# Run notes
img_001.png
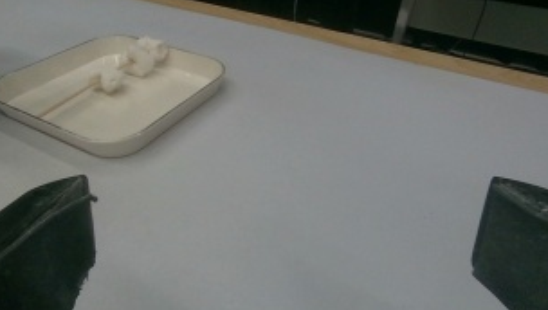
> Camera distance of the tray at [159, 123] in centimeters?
about 26.7 cm
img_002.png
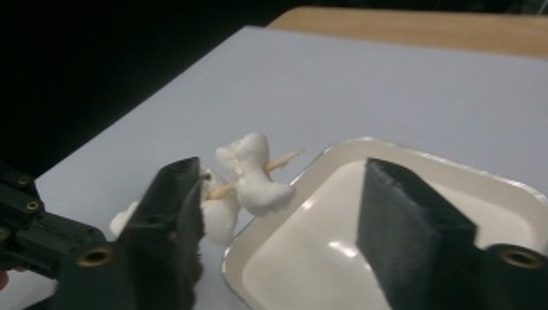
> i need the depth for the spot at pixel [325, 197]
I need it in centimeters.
about 28.9 cm
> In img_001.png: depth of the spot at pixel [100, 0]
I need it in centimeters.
about 52.1 cm
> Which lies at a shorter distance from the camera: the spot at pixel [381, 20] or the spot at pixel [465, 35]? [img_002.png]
the spot at pixel [465, 35]
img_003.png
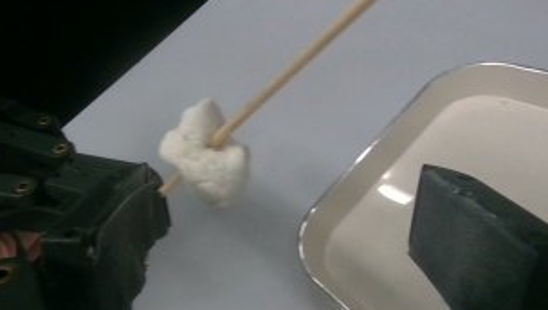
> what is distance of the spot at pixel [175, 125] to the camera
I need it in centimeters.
about 33.6 cm
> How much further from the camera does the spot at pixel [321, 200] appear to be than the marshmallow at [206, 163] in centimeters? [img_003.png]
about 8.8 cm
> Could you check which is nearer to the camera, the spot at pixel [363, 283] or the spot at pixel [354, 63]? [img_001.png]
the spot at pixel [363, 283]
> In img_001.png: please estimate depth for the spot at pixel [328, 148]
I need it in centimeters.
about 28.5 cm
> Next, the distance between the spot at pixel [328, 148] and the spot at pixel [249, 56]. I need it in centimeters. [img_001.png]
about 16.5 cm
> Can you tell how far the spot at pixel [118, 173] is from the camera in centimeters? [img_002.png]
about 41.2 cm
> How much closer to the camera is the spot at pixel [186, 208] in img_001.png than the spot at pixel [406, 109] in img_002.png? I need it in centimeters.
10.5 cm
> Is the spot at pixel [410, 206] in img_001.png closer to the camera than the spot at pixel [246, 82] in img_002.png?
yes
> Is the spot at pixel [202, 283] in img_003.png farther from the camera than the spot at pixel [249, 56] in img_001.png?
no
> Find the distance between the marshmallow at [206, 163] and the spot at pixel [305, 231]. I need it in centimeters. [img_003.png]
about 9.7 cm
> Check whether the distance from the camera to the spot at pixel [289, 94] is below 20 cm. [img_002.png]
no
